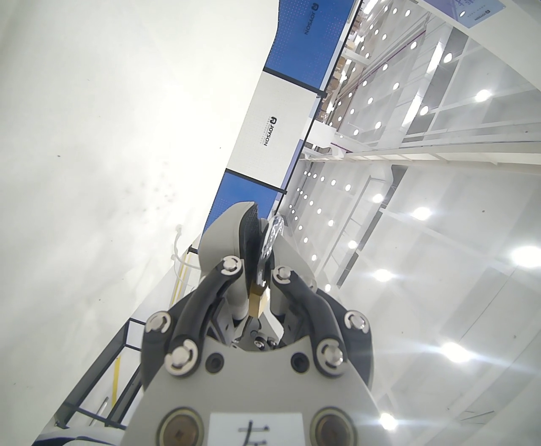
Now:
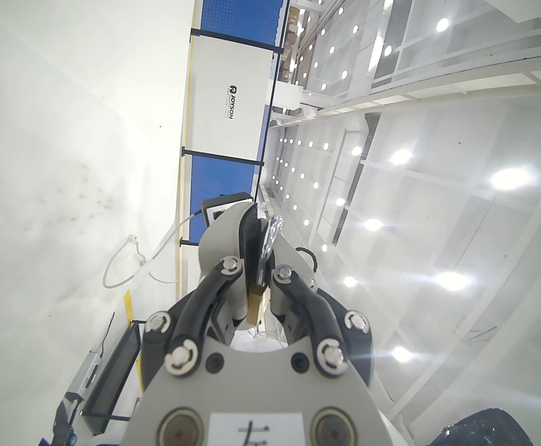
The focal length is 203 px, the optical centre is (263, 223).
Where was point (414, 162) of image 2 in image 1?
[434, 221]
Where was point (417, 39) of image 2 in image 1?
[455, 105]
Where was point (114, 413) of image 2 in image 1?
[81, 406]
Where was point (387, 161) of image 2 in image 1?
[407, 214]
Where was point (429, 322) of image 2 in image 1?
[424, 392]
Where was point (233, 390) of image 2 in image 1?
on the gripper
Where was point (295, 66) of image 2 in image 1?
[332, 109]
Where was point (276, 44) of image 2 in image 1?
[321, 88]
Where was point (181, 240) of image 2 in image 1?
[190, 248]
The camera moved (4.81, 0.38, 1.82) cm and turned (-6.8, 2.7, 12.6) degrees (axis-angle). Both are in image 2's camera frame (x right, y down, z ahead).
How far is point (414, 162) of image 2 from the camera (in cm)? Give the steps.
Same point in image 1: (434, 221)
Lens distortion: too large to triangulate
Estimated depth ≈ 410.6 cm
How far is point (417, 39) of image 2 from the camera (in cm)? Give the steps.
Same point in image 1: (455, 105)
Lens distortion: too large to triangulate
Estimated depth ≈ 364.0 cm
